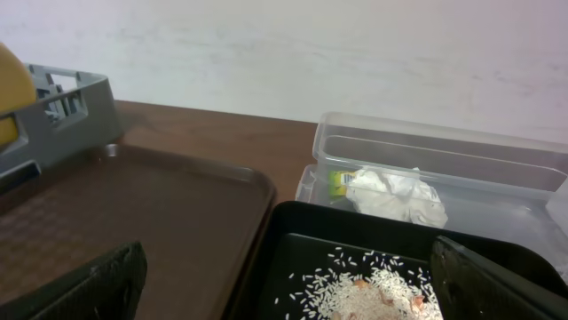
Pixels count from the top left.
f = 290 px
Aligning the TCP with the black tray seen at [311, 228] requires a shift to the right.
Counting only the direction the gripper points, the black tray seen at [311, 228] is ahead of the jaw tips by 7.6 inches.
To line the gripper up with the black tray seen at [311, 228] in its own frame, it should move 1.3 inches to the right and 5.4 inches down.
